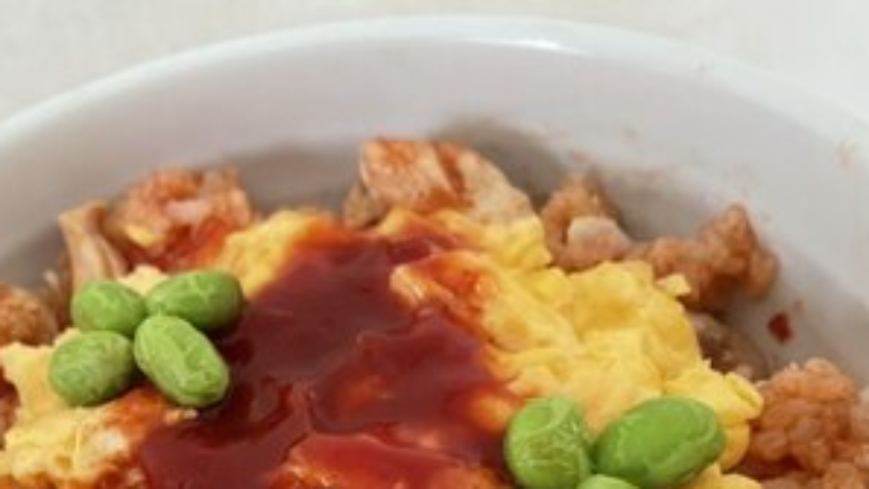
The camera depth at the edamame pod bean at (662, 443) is 27.1 cm.
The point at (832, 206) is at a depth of 31.1 cm.
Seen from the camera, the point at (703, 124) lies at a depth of 32.5 cm.
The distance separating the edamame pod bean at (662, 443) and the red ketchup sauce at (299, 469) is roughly 4.1 cm.
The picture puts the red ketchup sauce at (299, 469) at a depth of 28.6 cm.
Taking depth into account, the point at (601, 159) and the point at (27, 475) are 9.2 cm apart.
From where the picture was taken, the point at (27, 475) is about 29.6 cm away.
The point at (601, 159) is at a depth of 33.6 cm.
